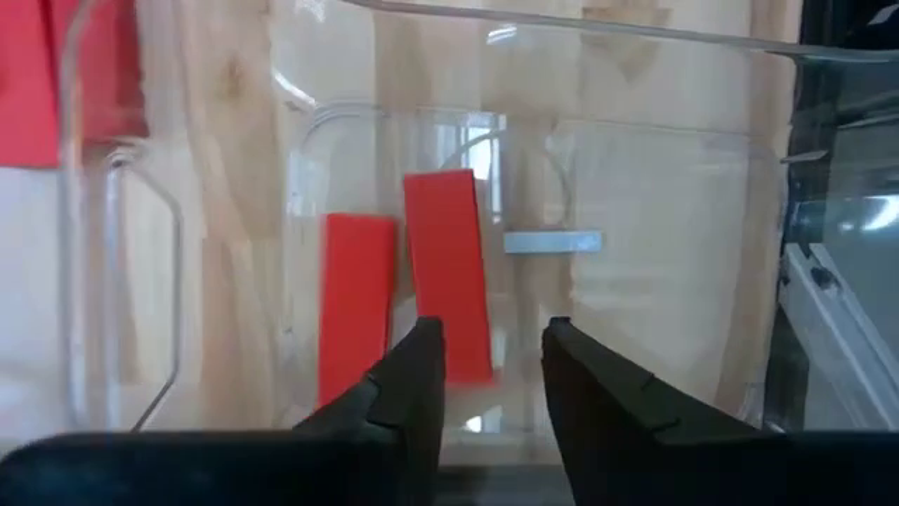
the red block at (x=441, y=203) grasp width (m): 0.030
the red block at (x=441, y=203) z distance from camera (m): 0.190
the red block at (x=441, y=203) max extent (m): 0.091
